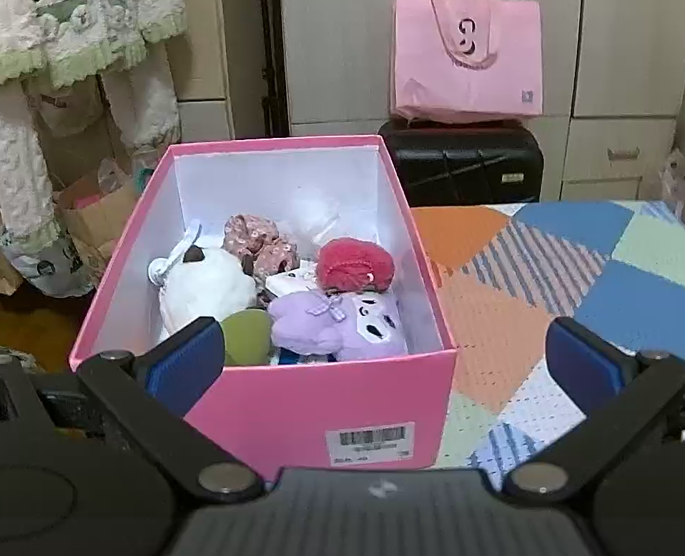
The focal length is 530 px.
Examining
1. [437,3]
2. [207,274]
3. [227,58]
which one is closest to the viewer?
[207,274]

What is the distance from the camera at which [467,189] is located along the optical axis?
1.06m

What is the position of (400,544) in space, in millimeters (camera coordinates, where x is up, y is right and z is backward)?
(-30, 6, -54)

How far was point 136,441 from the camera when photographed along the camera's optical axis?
0.243 feet

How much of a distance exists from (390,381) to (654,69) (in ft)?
4.20

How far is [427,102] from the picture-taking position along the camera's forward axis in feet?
3.39

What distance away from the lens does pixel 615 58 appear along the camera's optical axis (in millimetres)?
1105

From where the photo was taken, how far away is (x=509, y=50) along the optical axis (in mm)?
994

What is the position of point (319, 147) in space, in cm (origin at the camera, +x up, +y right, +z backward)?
(12.1, -2.2, -48.6)

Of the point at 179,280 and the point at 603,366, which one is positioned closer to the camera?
the point at 603,366

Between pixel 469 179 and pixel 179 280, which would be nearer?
pixel 179 280

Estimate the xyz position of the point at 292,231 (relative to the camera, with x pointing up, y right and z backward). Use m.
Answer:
(0.043, -0.046, -0.491)

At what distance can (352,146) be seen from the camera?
486 mm

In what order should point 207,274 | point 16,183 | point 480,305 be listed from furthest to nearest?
point 16,183 → point 480,305 → point 207,274

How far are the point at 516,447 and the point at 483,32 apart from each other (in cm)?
92.1

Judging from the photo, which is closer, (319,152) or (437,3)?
(319,152)

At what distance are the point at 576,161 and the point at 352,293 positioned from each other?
1.11 m

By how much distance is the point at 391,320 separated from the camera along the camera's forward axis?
39.5 cm

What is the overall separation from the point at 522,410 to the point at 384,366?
0.15 metres

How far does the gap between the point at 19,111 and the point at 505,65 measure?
3.156 feet

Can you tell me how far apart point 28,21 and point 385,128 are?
2.554ft

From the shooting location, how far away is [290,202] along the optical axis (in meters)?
0.51

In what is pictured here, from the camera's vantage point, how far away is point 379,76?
45.02 inches
